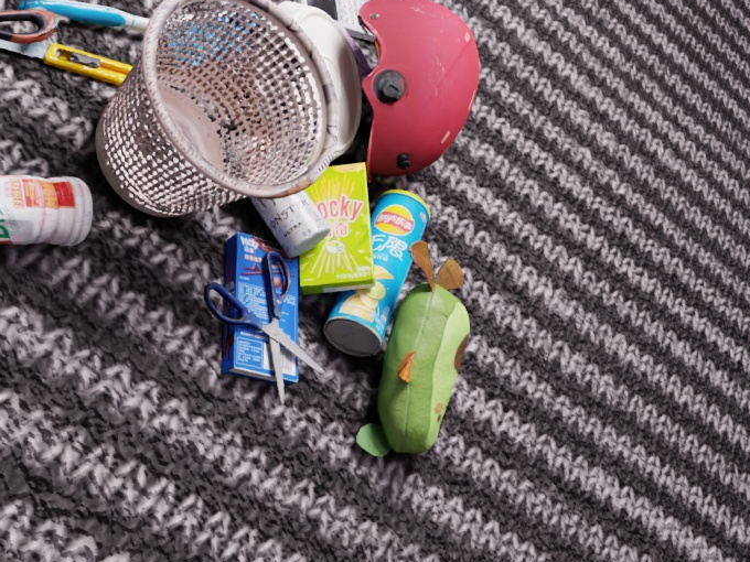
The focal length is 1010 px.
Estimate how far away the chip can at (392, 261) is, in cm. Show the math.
Opposite edges: (406, 190), (347, 354)
Real size across the view ≈ 21.0 cm
Size in pixels = sqrt((406 - 347)^2 + (354 - 190)^2) = 174 px
Distance = focal length * real size / size in pixels = 1010 * 21.0 / 174 = 121.9 cm
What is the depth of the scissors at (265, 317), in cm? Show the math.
Opposite edges: (238, 233), (283, 402)
Real size across the view ≈ 18.8 cm
Size in pixels = sqrt((283 - 238)^2 + (402 - 233)^2) = 175 px
Distance = focal length * real size / size in pixels = 1010 * 18.8 / 175 = 108.5 cm
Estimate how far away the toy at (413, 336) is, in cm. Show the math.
Opposite edges: (451, 258), (395, 453)
Real size across the view ≈ 23.2 cm
Size in pixels = sqrt((451 - 395)^2 + (453 - 258)^2) = 203 px
Distance = focal length * real size / size in pixels = 1010 * 23.2 / 203 = 115.4 cm
